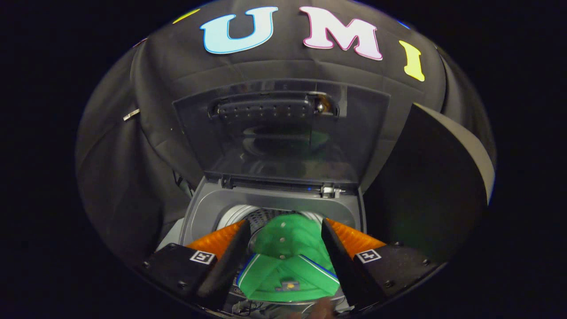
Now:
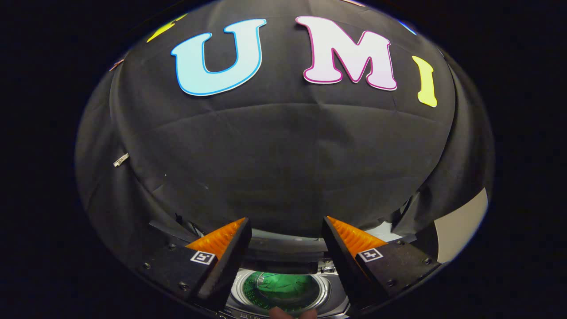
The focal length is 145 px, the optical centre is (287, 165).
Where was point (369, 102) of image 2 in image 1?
[357, 65]
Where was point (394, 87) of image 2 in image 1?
[380, 58]
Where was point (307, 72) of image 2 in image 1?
[306, 40]
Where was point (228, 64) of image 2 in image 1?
[247, 34]
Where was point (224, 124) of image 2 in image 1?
[237, 74]
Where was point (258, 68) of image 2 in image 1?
[269, 37]
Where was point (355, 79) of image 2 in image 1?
[344, 47]
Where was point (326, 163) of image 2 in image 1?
hidden
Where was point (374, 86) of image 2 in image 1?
[361, 55]
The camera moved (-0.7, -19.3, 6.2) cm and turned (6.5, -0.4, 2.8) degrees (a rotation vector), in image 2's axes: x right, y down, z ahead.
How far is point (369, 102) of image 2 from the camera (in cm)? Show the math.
In image 1: (357, 65)
Lens distortion: too large to triangulate
Estimated depth ≈ 38.5 cm
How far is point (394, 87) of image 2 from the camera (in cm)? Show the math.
In image 1: (380, 58)
Lens distortion: too large to triangulate
Estimated depth ≈ 33.9 cm
